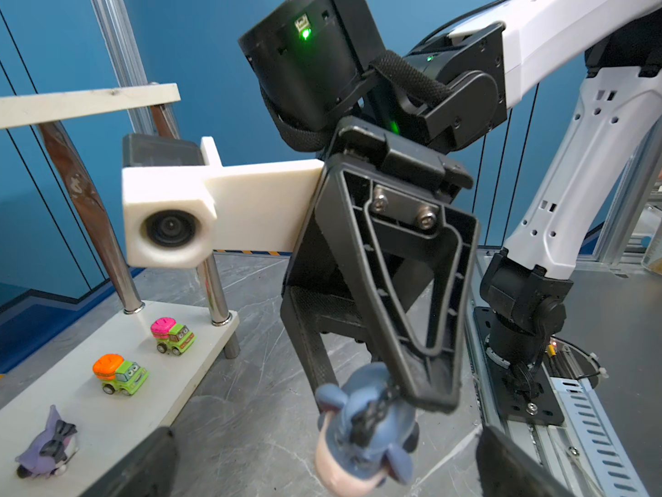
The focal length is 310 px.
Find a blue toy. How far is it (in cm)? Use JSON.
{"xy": [369, 430], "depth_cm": 7.7}
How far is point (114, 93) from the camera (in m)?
0.254
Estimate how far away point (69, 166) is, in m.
0.383
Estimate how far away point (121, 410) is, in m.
0.339
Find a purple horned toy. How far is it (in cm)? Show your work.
Location: (53, 447)
Edge pixels: (34, 439), (67, 461)
Size in pixels = √((67 − 34)² + (461 − 439)²) = 40 px
Real size ≈ 3.3 cm
Distance = focal length × real size / size in pixels = 310 × 3.3 / 40 = 25.6 cm
